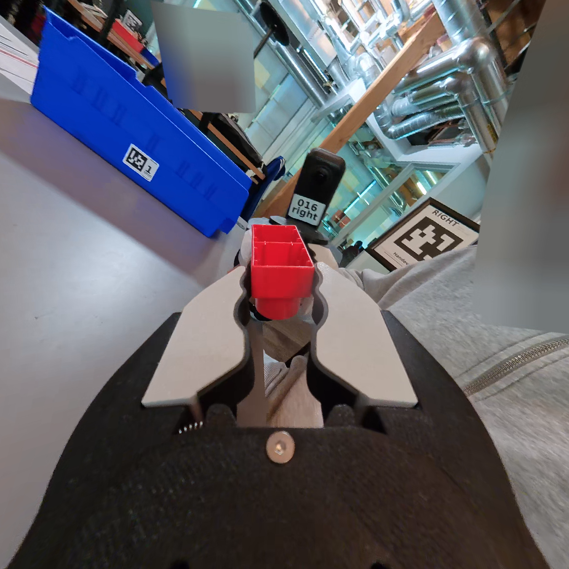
distance the spot at (373, 220) to the spot at (282, 28) (inches): 116.8
the spot at (146, 227) z-depth (inches): 11.3
depth excess of the spot at (373, 220) over the spot at (447, 209) (inches): 141.5
camera range to the spot at (111, 265) (inches): 8.1
the spot at (113, 172) or the spot at (282, 28) in front: spot at (113, 172)
line length the spot at (146, 227) to the spot at (447, 209) (inches): 37.4
